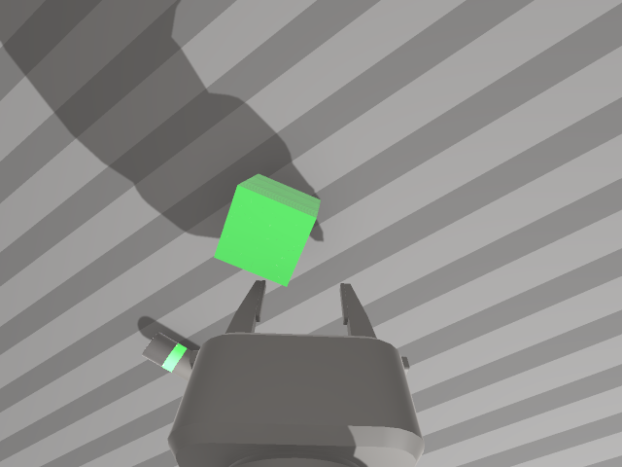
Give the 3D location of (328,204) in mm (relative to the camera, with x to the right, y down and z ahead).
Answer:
(11, -18, 190)

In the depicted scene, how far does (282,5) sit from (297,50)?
22 millimetres

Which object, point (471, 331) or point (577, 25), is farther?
point (471, 331)

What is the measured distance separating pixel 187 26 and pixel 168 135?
0.06 metres

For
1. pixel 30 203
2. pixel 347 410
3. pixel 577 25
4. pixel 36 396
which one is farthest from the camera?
pixel 36 396

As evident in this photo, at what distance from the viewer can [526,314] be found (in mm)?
202

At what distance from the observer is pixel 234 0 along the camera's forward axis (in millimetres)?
160

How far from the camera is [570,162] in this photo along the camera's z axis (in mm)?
171

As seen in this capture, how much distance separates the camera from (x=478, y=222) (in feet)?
0.61

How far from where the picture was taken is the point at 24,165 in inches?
7.80

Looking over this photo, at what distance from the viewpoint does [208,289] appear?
0.22 meters

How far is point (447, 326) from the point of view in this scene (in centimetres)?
21.0

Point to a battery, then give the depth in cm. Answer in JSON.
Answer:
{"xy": [169, 355], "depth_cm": 21.7}

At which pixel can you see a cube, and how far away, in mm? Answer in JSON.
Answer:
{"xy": [267, 228], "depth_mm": 154}

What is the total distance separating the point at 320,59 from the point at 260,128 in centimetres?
4.9

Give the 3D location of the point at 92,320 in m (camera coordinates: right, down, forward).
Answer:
(-0.165, 0.066, 0.233)

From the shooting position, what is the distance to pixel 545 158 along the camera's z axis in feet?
0.56

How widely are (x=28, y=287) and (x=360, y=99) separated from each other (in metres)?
0.27

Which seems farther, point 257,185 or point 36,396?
point 36,396
